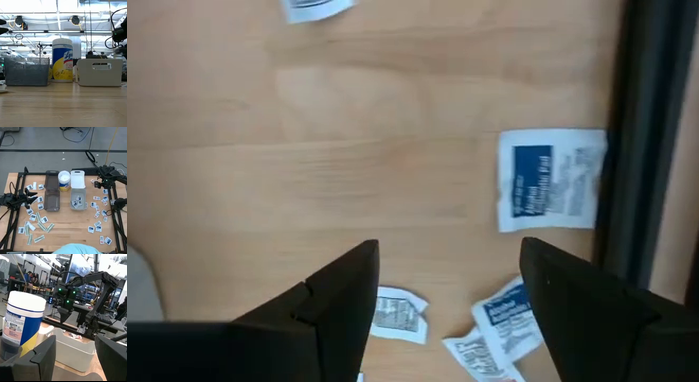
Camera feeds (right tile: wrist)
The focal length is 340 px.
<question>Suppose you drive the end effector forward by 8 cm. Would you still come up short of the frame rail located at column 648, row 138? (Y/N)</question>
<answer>N</answer>
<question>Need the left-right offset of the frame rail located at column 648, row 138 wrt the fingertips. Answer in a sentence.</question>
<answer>The lateral shift required before the jaws line up with the frame rail located at column 648, row 138 is 9.1 cm to the right.</answer>
